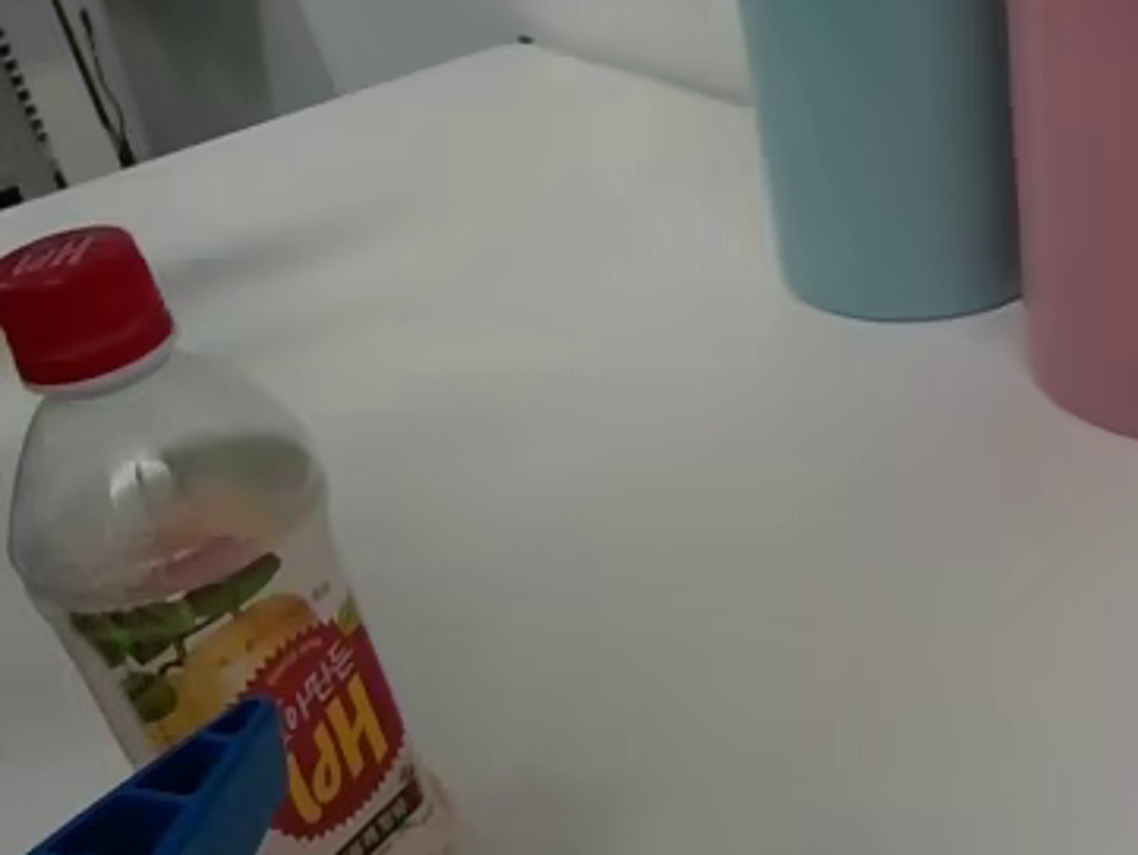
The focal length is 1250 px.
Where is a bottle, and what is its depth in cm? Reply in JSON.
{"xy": [219, 613], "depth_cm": 26.8}
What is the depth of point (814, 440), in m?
0.530
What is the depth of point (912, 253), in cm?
58.8
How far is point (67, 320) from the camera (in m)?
0.245
